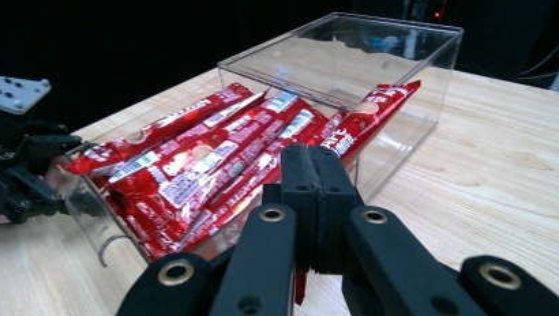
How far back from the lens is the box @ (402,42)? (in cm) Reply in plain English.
Measured from the camera, the box @ (402,42) is 33.5 cm away.

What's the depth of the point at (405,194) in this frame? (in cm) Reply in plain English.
The camera depth at the point at (405,194) is 27.9 cm.

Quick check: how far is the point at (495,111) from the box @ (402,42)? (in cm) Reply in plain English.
The real-world distance between the point at (495,111) and the box @ (402,42) is approximately 15.4 cm.

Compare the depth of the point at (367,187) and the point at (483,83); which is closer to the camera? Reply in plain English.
Of the point at (367,187) and the point at (483,83), the lower depth value goes to the point at (367,187).

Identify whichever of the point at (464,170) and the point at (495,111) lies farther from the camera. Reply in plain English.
Out of the point at (464,170) and the point at (495,111), the one further from the camera is the point at (495,111).

